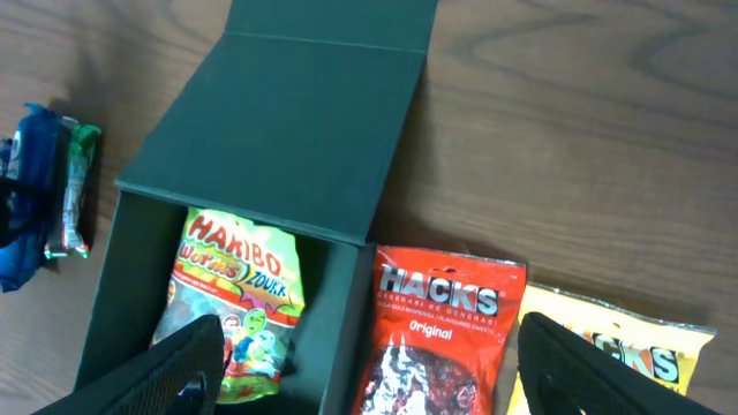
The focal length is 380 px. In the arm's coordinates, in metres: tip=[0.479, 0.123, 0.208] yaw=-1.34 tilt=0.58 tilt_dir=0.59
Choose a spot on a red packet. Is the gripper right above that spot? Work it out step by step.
Red packet: pixel (446, 294)
Going straight down, the gripper lands at: (424, 281)
Gap right in the image ≈ 0.016 m
Gap up in the image ≈ -0.009 m
Image right, in the arm's axes = (cos(yaw), sin(yaw)) = (cos(-1.34), sin(-1.34)) = (0.229, -0.973)
Image up, in the arm's axes = (-sin(yaw), cos(yaw)) = (0.973, 0.229)
Move = gap right × image right + gap up × image up = 0.016 × (0.229, -0.973) + (-0.009) × (0.973, 0.229) = (-0.005, -0.018) m
New position = tip + move = (0.479, 0.123) + (-0.005, -0.018) = (0.474, 0.105) m
Distance to move = √((-0.005)² + (-0.018)²) = 0.019 m
Lined up (within 0.02 m)? 0.019 < 0.02, so yes
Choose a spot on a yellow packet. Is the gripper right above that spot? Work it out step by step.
Yellow packet: pixel (657, 345)
Going straight down, the gripper lands at: (424, 281)
Gap right in the image ≈ 0.158 m
Gap up in the image ≈ -0.039 m
Image right, in the arm's axes = (cos(yaw), sin(yaw)) = (cos(-1.34), sin(-1.34)) = (0.229, -0.973)
Image up, in the arm's axes = (-sin(yaw), cos(yaw)) = (0.973, 0.229)
Move = gap right × image right + gap up × image up = 0.158 × (0.229, -0.973) + (-0.039) × (0.973, 0.229) = (-0.002, -0.163) m
New position = tip + move = (0.479, 0.123) + (-0.002, -0.163) = (0.477, -0.040) m
Distance to move = √((-0.002)² + (-0.163)²) = 0.163 m
Lined up (within 0.02 m)? 0.163 ≥ 0.02, so no
